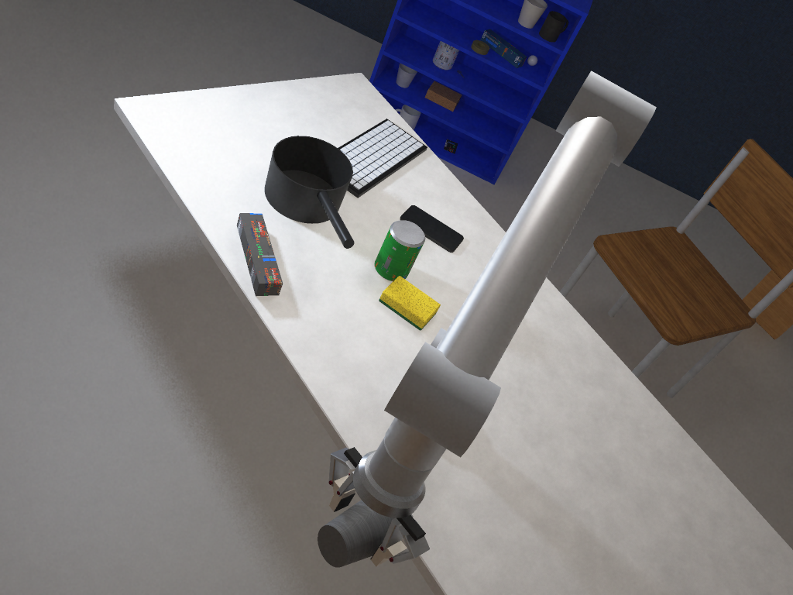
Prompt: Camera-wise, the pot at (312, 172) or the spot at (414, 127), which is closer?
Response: the pot at (312, 172)

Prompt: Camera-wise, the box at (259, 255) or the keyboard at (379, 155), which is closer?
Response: the box

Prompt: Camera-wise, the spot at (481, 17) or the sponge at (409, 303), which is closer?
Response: the sponge at (409, 303)

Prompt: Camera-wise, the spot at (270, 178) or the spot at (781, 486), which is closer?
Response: the spot at (270, 178)

